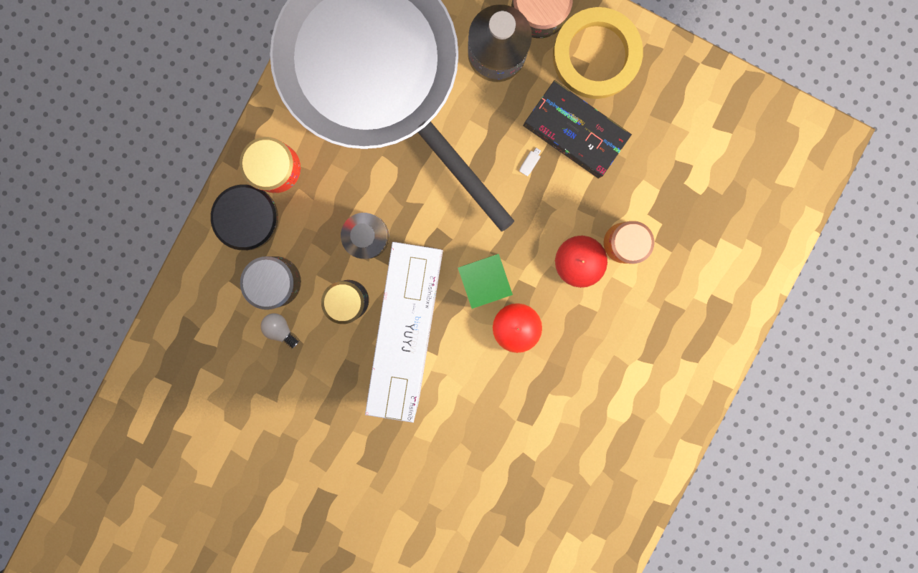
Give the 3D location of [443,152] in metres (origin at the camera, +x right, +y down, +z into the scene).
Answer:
(-0.020, -0.170, 2.380)

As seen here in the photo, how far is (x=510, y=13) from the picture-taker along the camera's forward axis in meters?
2.22

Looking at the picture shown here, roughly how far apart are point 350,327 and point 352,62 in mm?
344

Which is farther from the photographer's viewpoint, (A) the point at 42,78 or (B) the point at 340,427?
(A) the point at 42,78

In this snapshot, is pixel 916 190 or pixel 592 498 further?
pixel 916 190

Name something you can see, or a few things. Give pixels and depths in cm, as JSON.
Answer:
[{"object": "can", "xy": [270, 165], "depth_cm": 231.1}, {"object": "bulb", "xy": [277, 329], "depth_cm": 240.4}]

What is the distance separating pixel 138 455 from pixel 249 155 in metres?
0.43

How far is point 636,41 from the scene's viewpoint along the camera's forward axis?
2.38m

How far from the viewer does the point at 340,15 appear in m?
2.42

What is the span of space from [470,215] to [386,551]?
452mm

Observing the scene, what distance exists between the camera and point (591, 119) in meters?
2.35

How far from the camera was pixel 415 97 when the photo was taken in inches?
95.56

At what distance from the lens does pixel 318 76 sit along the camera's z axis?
2.43 meters

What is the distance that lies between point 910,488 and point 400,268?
141.2 cm

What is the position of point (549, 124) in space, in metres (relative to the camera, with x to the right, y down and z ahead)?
(0.114, -0.203, 2.354)

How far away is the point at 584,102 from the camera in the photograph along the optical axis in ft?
7.72

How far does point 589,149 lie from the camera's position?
235.5cm
